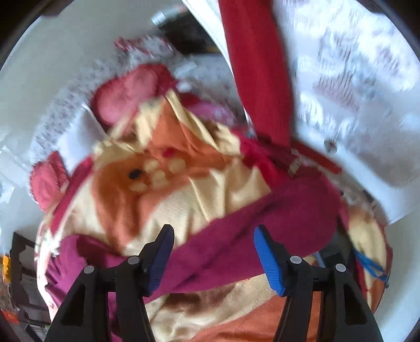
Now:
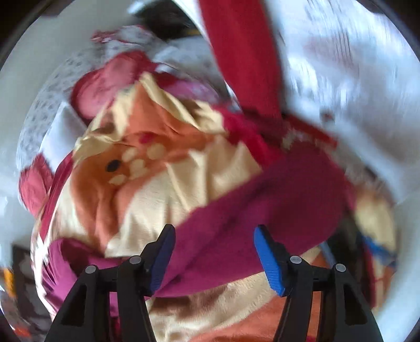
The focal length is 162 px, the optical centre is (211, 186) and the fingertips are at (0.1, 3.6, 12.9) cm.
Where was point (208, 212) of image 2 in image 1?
[224, 223]
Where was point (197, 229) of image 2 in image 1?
[214, 236]
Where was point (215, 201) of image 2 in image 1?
[231, 214]
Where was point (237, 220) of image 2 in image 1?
[249, 230]
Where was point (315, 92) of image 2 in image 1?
[320, 125]
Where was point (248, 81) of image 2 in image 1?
[264, 109]
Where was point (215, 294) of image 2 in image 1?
[223, 293]
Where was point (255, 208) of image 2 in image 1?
[264, 221]
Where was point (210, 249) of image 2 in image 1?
[224, 252]
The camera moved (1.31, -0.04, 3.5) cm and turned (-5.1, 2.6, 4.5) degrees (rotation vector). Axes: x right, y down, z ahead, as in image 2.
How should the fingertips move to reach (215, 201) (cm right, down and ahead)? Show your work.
Match in image 1: (231, 214)
Lens distortion: small
With the camera's turn undone = (231, 214) rotated by (5.1, -2.6, -4.5) degrees = (225, 198)
Disparity in x = 225 - 215 = 10 px
Pixels from centre = 225 - 211 = 14 px
Depth = (focal length × move right - pixels from centre × move ahead) / disparity = (162 × 1.31 - 14 × 3.5) / 10 = (212.22 - 49) / 10 = 163.22 / 10 = 16.3 cm
Right of the camera = (x - centre x) × depth / focal length = (215 - 211) × 16.3 / 162 = 0.4 cm
Down from the camera = (y - centre y) × depth / focal length = (201 - 186) × 16.3 / 162 = 1.5 cm
From the fingertips = (right, down, depth) - fingertips = (0.4, 1.5, 16.3) - (0.1, 3.6, 12.9) = (0.3, -2.1, 3.4) cm
If I closed now, would that point be between the fingertips? no
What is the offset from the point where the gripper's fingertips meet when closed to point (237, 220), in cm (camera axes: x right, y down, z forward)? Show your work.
Match in image 1: (249, 230)
Lens distortion: small
With the camera's turn undone = (249, 230) rotated by (5.1, -2.6, -4.5) degrees = (243, 212)
Disparity in y = 212 - 220 = -8 px, too small to triangulate
Depth ≈ 14.3 cm
Right of the camera = (x - centre x) × depth / focal length = (237 - 211) × 14.3 / 162 = 2.3 cm
Down from the camera = (y - centre y) × depth / focal length = (220 - 186) × 14.3 / 162 = 3.0 cm
From the fingertips = (right, down, depth) - fingertips = (2.3, 3.0, 14.3) - (0.1, 3.6, 12.9) = (2.2, -0.6, 1.4) cm
If I closed now, would that point be between the fingertips? maybe
